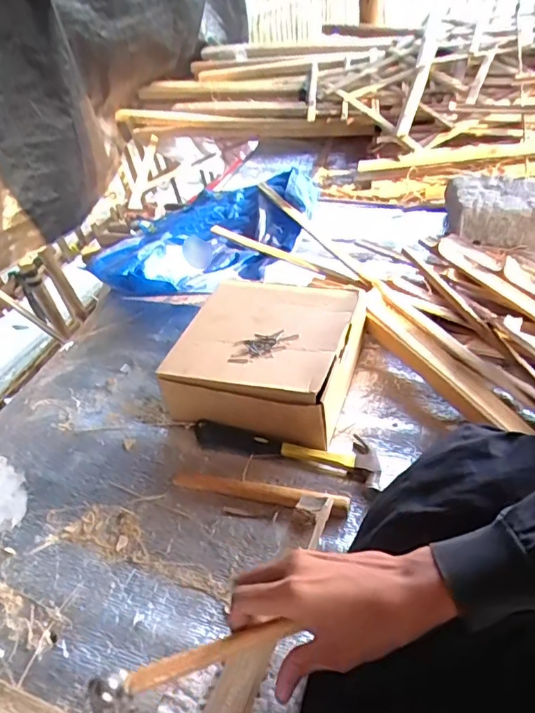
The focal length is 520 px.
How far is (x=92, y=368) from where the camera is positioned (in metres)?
0.937

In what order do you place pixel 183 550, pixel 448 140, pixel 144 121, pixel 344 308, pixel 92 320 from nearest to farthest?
pixel 183 550 < pixel 344 308 < pixel 92 320 < pixel 448 140 < pixel 144 121

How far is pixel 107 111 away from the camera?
1.705 meters

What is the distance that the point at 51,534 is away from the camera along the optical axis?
694 mm

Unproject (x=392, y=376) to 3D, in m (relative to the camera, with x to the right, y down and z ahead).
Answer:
(0.198, 0.031, 0.829)

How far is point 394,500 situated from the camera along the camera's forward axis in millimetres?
510

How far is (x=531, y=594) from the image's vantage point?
0.371 metres

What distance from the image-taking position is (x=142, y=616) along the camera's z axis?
1.938 feet

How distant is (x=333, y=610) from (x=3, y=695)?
0.344 metres

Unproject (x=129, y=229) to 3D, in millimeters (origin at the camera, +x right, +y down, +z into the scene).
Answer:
(-343, -315, 1297)

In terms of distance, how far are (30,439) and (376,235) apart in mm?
844

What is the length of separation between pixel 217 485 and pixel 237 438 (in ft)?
0.283

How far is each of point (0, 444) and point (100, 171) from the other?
3.308 feet

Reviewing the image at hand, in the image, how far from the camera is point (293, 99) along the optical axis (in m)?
1.551

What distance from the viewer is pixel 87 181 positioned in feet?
4.915

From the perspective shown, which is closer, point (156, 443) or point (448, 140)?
point (156, 443)

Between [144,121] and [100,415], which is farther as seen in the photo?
[144,121]

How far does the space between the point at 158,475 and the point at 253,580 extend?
1.201 ft

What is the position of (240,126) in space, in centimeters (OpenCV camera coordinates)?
(-9.0, -77.7, 176.0)

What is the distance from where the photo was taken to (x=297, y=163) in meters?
1.552

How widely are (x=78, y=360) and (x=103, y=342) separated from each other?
2.20 inches

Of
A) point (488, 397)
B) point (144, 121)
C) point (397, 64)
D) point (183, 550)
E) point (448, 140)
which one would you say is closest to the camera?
point (183, 550)

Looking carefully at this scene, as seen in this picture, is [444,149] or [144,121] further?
[144,121]
